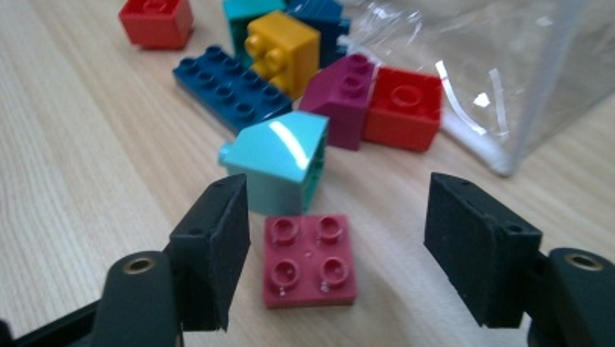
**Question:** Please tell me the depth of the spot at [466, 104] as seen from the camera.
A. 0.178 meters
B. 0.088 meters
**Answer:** A

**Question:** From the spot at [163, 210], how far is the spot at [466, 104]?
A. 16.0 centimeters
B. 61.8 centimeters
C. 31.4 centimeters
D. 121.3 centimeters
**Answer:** A

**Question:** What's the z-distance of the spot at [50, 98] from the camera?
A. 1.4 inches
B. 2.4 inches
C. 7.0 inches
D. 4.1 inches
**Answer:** C

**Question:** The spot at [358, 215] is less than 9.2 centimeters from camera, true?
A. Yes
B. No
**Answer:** B

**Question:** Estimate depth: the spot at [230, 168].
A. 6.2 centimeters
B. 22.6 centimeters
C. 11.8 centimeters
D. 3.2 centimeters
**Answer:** C

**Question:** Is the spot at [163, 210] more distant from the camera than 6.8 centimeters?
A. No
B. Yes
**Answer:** B

